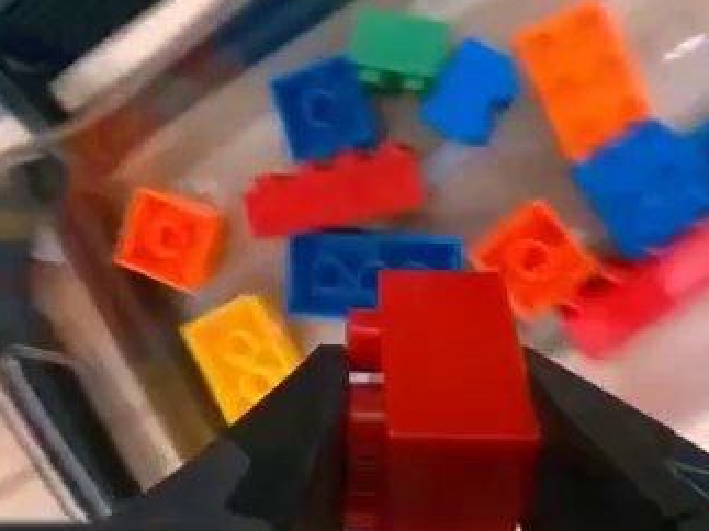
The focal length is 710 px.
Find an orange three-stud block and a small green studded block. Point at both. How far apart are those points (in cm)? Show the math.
Orange three-stud block: pixel (174, 229), depth ≈ 27.9 cm
Small green studded block: pixel (398, 44), depth ≈ 24.5 cm
Gap across the image ≈ 10.7 cm
Depth gap = 27.9 - 24.5 = 3.4 cm
Total distance = √(gap across the image² + depth gap²) = √(10.7² + 3.4²) = 11.2 cm
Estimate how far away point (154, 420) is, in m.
0.305
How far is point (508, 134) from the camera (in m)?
0.274
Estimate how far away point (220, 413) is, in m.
0.288
